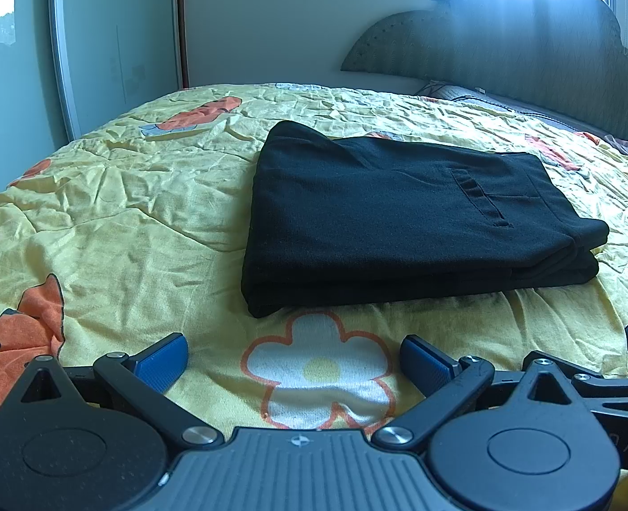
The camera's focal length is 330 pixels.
1. Is it the case that the spot at (x=538, y=283) lies farther from the camera than the spot at (x=154, y=316)?
a) Yes b) No
a
2. Quick one: the spot at (x=314, y=68) or the spot at (x=234, y=330), which is farther out from the camera?
a) the spot at (x=234, y=330) b) the spot at (x=314, y=68)
b
3. The spot at (x=87, y=302) — depth?
a) 8 centimeters b) 15 centimeters c) 4 centimeters
b
4. Find the distance between the spot at (x=489, y=166) and the camera.
a) 26 centimeters b) 40 centimeters
a
